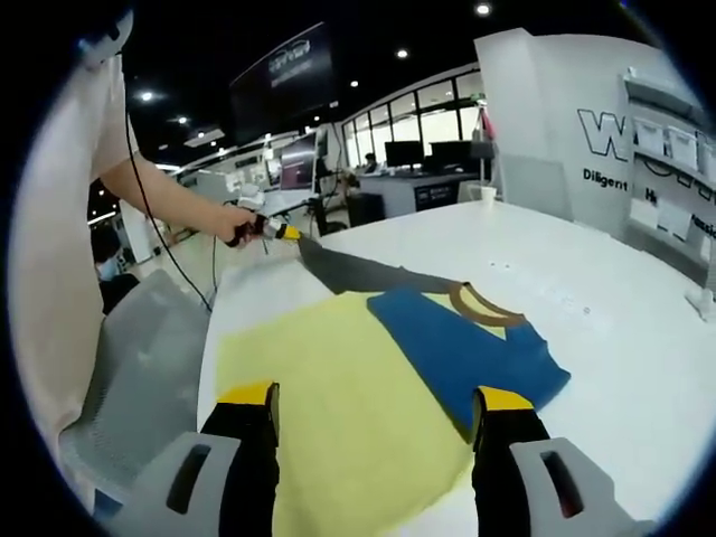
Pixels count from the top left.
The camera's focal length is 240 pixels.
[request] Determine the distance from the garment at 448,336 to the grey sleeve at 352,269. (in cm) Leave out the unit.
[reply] 28.2
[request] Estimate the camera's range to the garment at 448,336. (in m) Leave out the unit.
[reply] 0.303
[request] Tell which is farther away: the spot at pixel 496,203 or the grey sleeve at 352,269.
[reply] spot at pixel 496,203
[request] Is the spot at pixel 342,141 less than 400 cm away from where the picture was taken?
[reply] no
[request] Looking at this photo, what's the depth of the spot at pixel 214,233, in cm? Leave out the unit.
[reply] 41.7
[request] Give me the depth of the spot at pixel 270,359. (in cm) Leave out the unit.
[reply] 30.9
